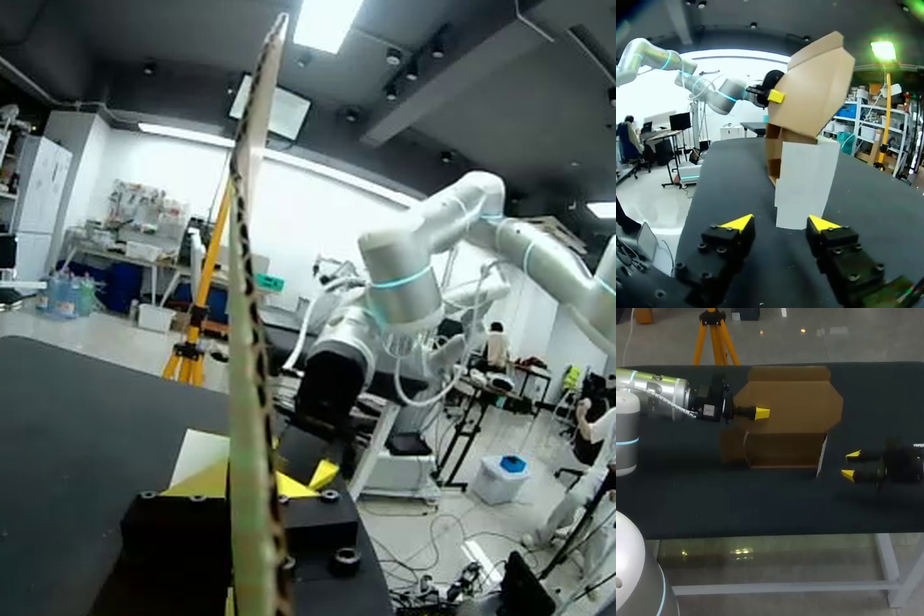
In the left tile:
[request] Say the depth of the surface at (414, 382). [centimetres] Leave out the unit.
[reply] 143
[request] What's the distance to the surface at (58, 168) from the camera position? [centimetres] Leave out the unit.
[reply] 331
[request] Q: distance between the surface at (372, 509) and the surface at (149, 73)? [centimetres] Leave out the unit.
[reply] 526
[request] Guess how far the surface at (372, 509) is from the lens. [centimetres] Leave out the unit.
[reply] 165
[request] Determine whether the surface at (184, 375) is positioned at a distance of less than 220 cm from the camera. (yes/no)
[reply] Yes.
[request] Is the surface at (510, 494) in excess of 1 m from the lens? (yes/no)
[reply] Yes.
